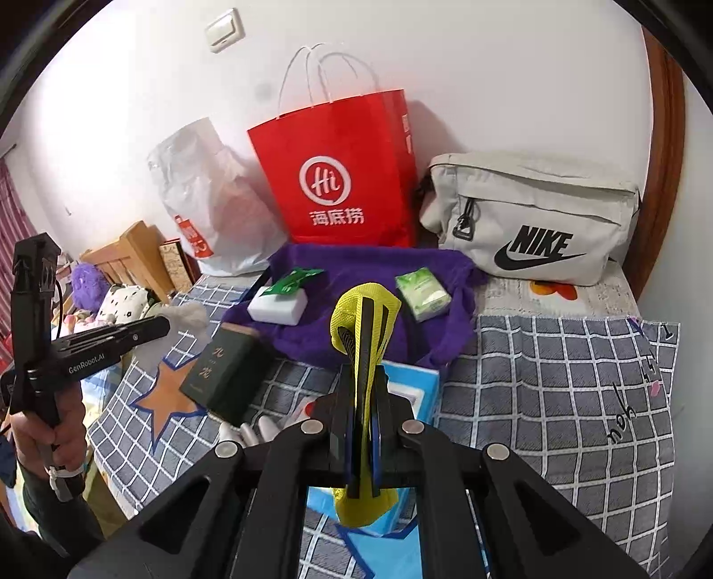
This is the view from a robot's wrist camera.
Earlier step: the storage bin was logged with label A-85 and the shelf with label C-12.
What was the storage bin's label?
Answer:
It was A-85.
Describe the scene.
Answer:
A surface covered with a grey and white checked cloth stands against a white wall, with a red paper bag, a white plastic bag and a pale Nike bag at the back. Small packets, a white box and a dark green box sit among other items in front of them. At the left, a hand holds another black gripper, with a wooden frame and soft toys behind it.
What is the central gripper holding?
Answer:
A yellow and black piece is between its jaws, but it's unclear whether that is a held item or part of the gripper.
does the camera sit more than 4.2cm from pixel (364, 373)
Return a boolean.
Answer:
True
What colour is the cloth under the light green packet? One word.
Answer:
Purple
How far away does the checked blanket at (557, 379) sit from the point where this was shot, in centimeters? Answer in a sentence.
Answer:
From the lens, the checked blanket at (557, 379) is about 25.6cm away.
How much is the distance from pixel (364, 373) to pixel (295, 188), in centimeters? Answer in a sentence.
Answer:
The real-world distance between pixel (364, 373) and pixel (295, 188) is approximately 39.7cm.
